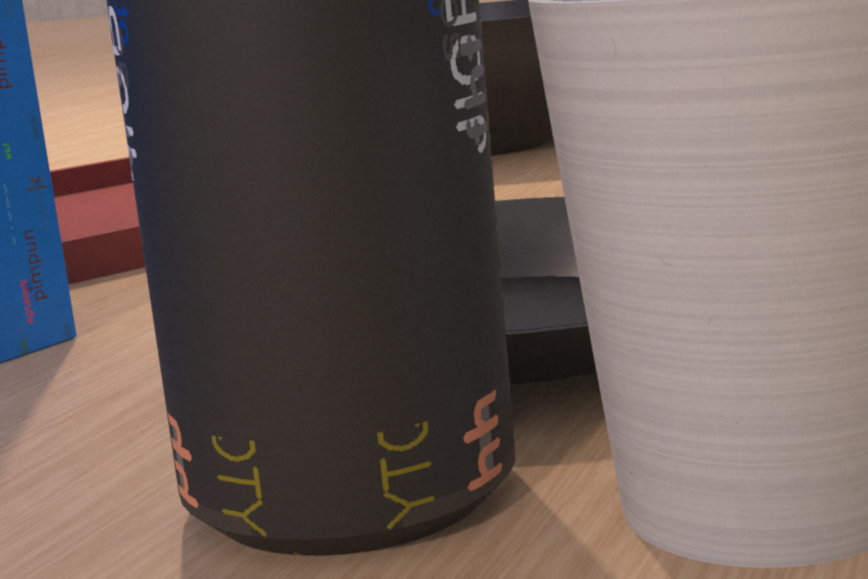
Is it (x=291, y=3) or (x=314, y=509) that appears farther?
(x=314, y=509)

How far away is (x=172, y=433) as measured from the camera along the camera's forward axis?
248 mm

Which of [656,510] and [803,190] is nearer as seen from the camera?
[803,190]

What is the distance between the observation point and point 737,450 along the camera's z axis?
0.213 metres

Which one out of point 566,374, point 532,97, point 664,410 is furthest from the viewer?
point 532,97

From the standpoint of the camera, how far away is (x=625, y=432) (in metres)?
0.228

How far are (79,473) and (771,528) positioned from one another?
150 millimetres

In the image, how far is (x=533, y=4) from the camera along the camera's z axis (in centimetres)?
21.6

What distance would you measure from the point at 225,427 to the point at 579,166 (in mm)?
75

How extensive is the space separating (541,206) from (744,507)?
0.221m

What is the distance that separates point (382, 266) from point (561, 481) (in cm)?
6.6

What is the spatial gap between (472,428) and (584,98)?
6.5 cm

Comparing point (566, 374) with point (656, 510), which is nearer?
point (656, 510)

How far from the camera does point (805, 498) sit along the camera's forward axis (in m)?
0.214

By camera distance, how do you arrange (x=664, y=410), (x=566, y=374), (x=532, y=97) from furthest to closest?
(x=532, y=97)
(x=566, y=374)
(x=664, y=410)

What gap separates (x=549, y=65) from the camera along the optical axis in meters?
0.215

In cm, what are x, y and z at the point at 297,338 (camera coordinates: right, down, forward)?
(-2.3, 0.8, 22.2)

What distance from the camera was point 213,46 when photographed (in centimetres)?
21.2

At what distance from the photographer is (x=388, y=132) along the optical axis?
0.218 m

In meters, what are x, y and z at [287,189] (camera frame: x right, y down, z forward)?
(-0.023, -0.016, 0.216)

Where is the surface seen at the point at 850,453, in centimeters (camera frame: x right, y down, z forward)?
(6.6, 2.6, 21.3)

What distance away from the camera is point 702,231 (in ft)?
0.660

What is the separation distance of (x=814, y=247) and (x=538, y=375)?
126mm
